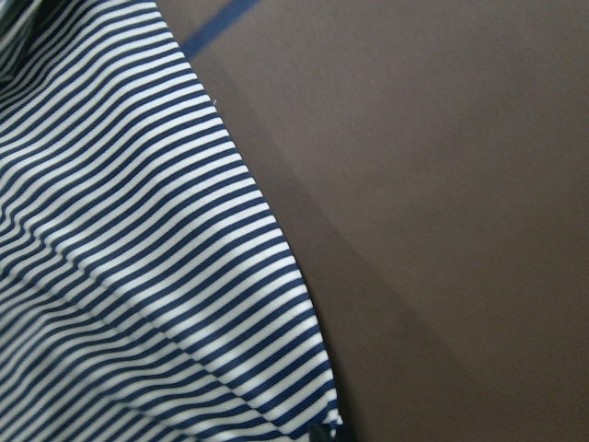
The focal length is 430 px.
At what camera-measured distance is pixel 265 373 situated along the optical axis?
174 mm

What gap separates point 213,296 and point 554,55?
6.89 inches

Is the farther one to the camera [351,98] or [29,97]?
[29,97]

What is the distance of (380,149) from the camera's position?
0.610ft

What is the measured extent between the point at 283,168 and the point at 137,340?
10.2 centimetres

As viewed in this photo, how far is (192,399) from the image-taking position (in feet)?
0.588

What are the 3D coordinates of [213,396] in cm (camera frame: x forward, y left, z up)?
(17.9, 3.4, -7.4)

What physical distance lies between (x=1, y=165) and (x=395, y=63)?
0.192m

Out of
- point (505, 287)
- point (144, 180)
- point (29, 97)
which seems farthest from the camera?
point (29, 97)

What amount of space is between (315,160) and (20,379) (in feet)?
0.540

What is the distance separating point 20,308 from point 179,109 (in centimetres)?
11.9

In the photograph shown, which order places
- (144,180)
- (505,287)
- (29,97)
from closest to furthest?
1. (505,287)
2. (144,180)
3. (29,97)

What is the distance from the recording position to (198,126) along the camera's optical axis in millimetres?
197

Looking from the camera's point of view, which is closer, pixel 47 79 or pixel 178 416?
pixel 178 416

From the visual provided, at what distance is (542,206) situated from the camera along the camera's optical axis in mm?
172

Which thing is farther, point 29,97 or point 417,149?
point 29,97

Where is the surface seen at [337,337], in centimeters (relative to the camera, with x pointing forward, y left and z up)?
(18.2, -1.8, -5.0)

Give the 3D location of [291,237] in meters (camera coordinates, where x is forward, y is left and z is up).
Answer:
(0.189, 0.002, -0.008)

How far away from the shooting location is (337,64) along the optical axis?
0.193 meters

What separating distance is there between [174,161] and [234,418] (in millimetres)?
112

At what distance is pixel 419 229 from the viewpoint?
180mm

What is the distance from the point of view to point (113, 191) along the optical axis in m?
0.198

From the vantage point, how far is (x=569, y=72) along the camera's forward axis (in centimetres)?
17.5
